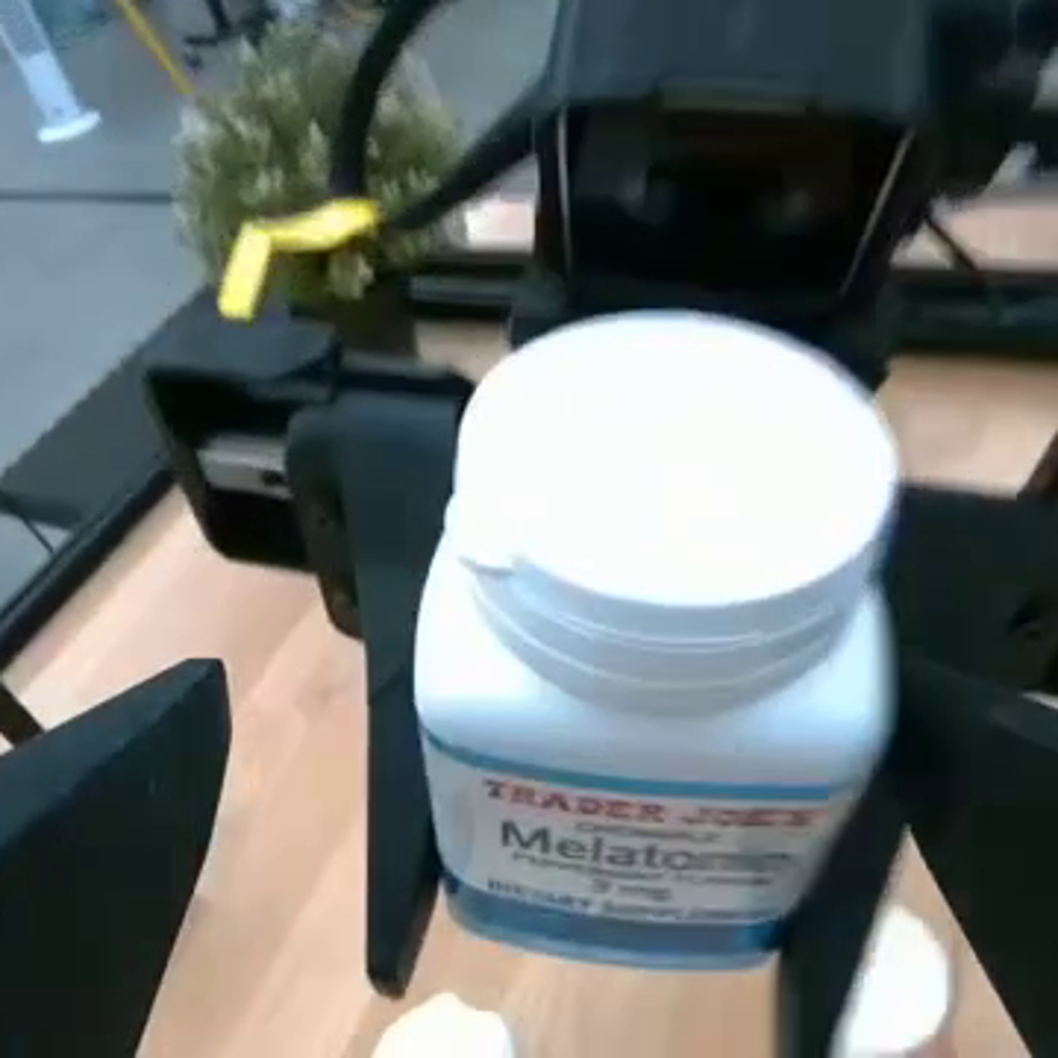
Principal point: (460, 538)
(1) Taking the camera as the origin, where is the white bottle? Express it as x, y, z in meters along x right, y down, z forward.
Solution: (0.016, 0.009, 0.081)
